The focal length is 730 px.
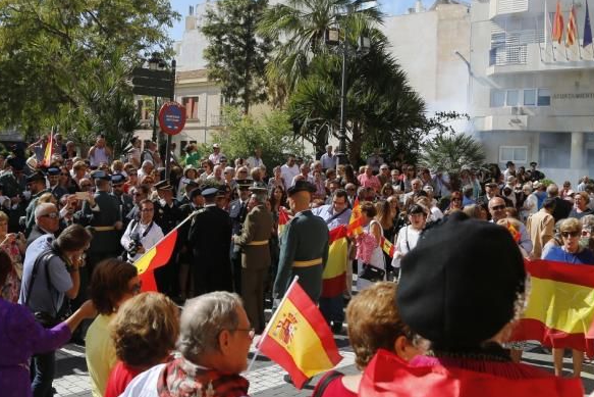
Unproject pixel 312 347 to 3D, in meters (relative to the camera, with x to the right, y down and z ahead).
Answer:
(0.07, 0.72, 3.58)

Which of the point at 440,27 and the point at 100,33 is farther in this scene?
the point at 440,27

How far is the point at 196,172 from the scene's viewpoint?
47.8 feet

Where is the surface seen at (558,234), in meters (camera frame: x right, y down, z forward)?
(2.74, 0.36, 7.96)

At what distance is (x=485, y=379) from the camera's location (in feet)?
6.09

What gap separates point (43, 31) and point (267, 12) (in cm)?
938

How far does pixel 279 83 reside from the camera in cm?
3048

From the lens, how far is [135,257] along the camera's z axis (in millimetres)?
8971

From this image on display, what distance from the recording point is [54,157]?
15.0 meters

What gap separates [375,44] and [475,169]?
233 inches

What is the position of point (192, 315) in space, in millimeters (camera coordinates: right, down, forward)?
(-366, 406, 2529)

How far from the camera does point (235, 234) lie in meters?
10.9

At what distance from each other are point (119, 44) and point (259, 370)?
22.3m

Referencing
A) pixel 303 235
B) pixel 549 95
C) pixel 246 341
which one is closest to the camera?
pixel 246 341

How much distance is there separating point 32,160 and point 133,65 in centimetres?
1304

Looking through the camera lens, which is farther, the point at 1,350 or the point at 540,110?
the point at 540,110

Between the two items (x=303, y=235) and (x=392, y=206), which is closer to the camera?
(x=303, y=235)

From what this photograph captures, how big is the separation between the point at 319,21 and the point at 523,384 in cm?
2871

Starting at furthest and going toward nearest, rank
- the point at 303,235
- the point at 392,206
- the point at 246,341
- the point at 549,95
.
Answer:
the point at 549,95
the point at 392,206
the point at 303,235
the point at 246,341

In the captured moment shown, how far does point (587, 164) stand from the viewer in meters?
34.9

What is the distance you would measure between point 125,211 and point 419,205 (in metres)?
4.15

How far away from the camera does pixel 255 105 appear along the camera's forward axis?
41024mm

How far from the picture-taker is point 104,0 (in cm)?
2661
